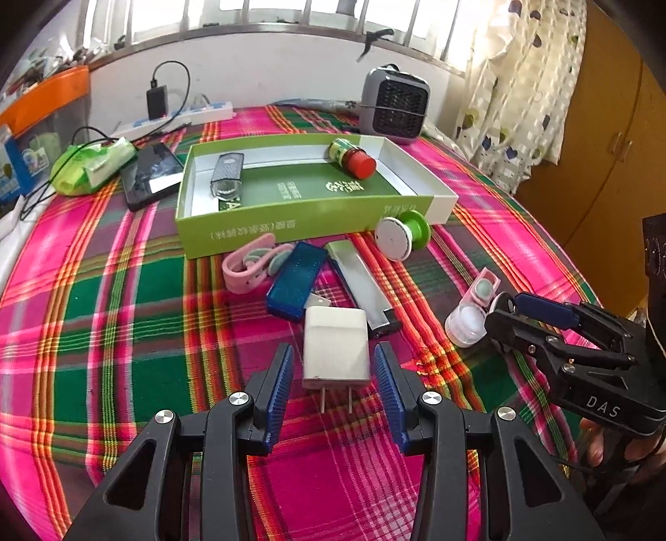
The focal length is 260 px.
Input: Who's closer to the camera, the small red-capped bottle at column 354, row 159 or the silver lighter at column 362, row 283?
a. the small red-capped bottle
b. the silver lighter
Output: b
Input: From the camera, how far is the plaid tabletop at column 125, row 333?
a. 0.117 meters
b. 0.190 meters
c. 0.308 meters
d. 0.500 meters
Output: a
Input: How far into the scene is the blue USB stick at column 296, row 280, counting from the camera?
a. 0.081 meters
b. 0.262 meters
c. 0.146 meters
d. 0.471 meters
Output: c
Input: What's the camera's distance to the white plug adapter at column 336, row 348?
a. 0.119 meters
b. 0.175 meters
Output: a
Input: Where along the depth axis is the green open box at column 291, row 225, counting from the camera?
a. 0.171 meters
b. 0.328 meters
Output: a
